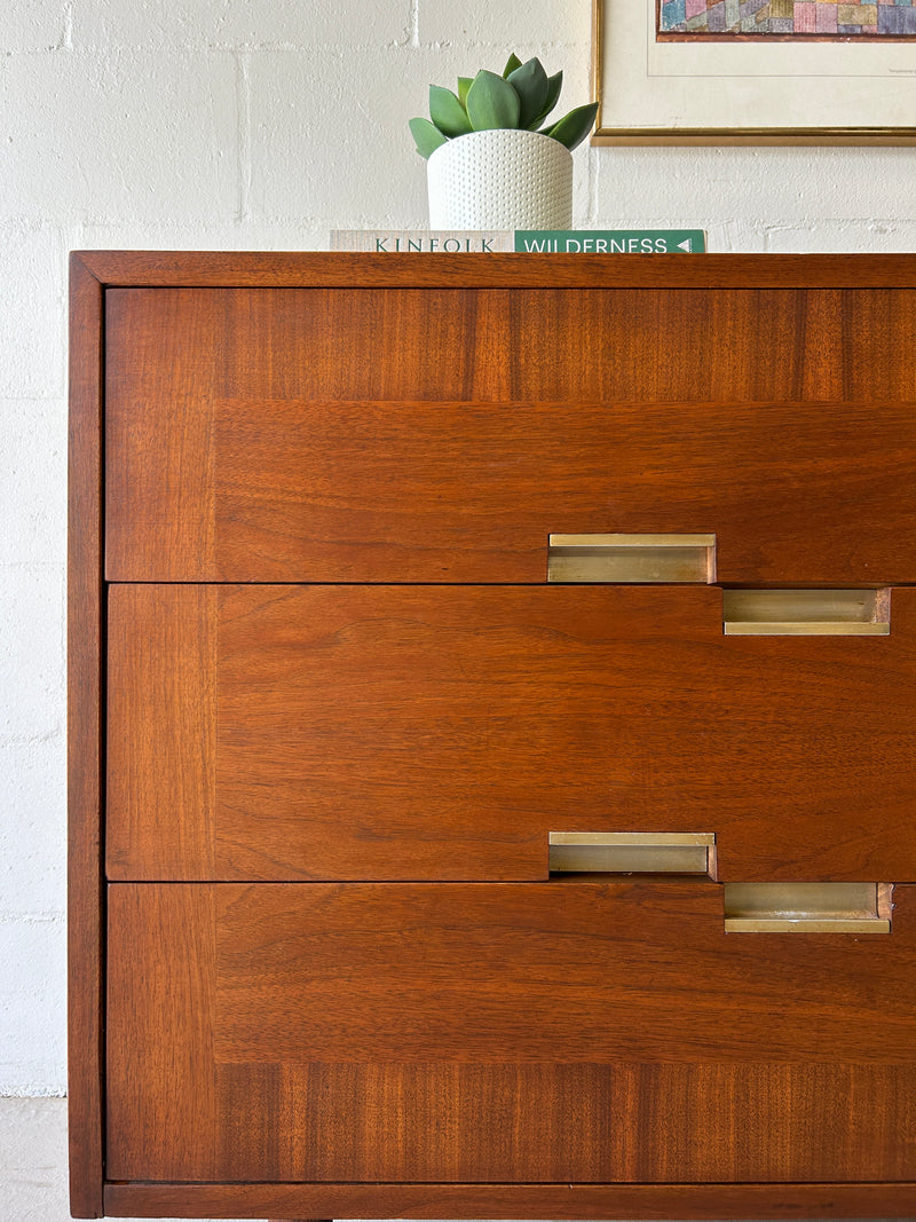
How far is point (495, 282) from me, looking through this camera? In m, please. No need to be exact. approx. 0.96 m
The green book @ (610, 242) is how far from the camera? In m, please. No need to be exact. approx. 1.05 m
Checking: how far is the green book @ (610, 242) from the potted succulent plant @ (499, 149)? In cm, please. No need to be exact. approx. 12 cm
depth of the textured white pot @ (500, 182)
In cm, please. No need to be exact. approx. 109 cm
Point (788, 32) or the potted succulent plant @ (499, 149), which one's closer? the potted succulent plant @ (499, 149)
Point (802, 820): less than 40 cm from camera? no
